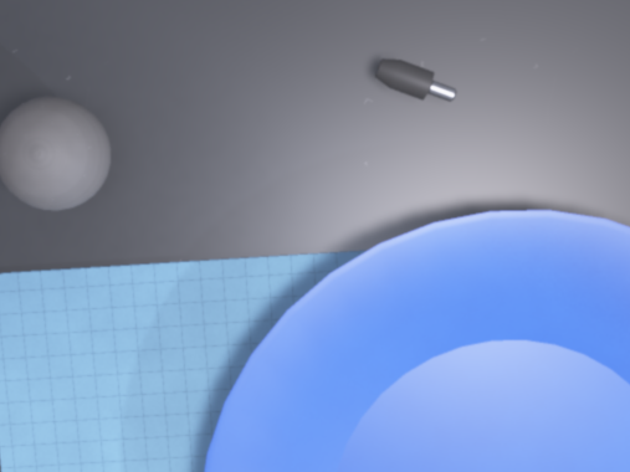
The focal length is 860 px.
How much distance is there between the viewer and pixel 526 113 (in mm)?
352

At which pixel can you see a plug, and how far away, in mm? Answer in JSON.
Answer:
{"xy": [411, 80], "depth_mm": 337}

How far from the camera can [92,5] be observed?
34.0cm

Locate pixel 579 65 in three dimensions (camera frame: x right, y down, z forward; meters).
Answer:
(0.105, -0.068, 0.351)

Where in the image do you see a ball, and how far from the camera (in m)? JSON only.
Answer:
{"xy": [52, 153], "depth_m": 0.303}

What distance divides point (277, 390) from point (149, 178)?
10.0 cm

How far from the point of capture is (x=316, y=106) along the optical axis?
34.8 cm

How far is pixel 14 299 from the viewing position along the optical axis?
347 mm

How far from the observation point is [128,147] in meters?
0.346

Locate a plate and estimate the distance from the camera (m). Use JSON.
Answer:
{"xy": [511, 405], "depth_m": 0.356}

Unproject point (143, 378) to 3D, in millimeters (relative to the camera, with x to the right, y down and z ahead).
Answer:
(-71, 59, 352)

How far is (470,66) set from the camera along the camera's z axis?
0.349 metres

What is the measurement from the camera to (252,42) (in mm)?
344

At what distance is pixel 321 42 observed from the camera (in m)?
0.346
